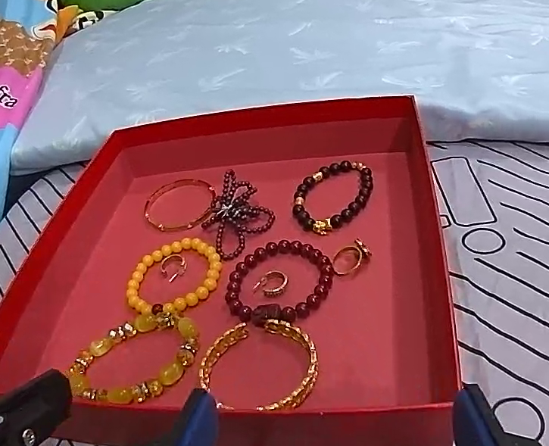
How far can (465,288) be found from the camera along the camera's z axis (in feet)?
0.781

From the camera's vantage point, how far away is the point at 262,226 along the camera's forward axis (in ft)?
1.008

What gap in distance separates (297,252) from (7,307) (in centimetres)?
18.0

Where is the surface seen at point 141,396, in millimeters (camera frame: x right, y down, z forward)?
(-70, 86, 222)

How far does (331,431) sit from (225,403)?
0.072 meters

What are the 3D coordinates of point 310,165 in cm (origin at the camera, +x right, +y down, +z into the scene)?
(2.6, -4.4, 35.5)

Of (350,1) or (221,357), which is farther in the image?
(350,1)

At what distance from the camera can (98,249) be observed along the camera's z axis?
33.3 cm

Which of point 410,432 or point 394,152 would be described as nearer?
point 410,432

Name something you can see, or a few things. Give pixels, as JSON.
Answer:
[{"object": "red tray", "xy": [438, 302]}]

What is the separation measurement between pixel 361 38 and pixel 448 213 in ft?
0.840

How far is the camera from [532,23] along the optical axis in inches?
18.11

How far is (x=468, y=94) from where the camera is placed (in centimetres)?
33.7

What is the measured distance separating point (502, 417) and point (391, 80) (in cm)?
28.6

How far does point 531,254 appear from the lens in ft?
0.805

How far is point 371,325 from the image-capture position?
0.766 feet

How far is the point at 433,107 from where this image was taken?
1.086 feet

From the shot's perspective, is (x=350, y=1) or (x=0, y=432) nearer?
(x=0, y=432)
